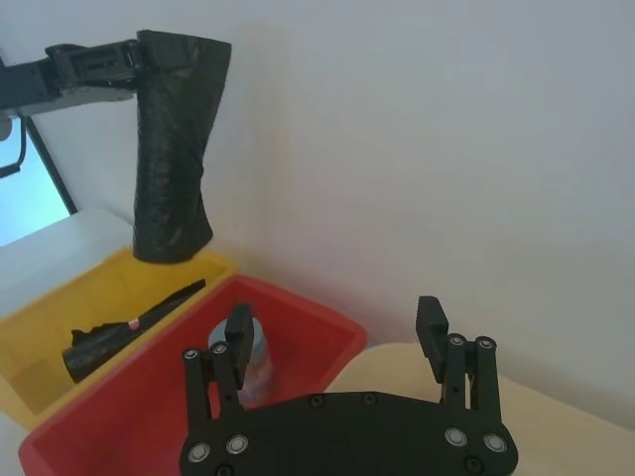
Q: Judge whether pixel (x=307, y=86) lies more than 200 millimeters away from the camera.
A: yep
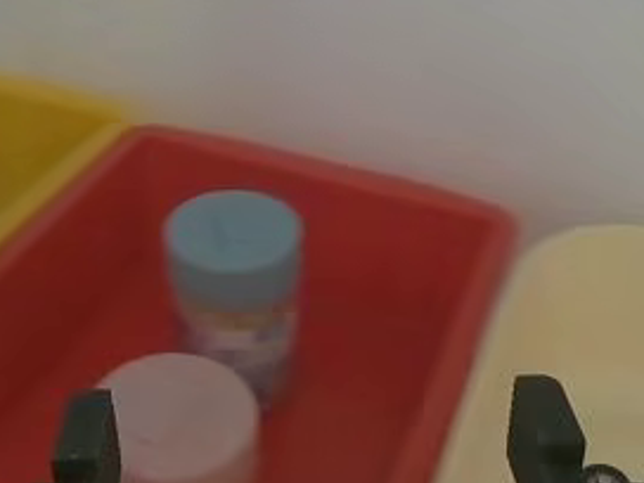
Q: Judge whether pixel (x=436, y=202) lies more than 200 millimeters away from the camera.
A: yep
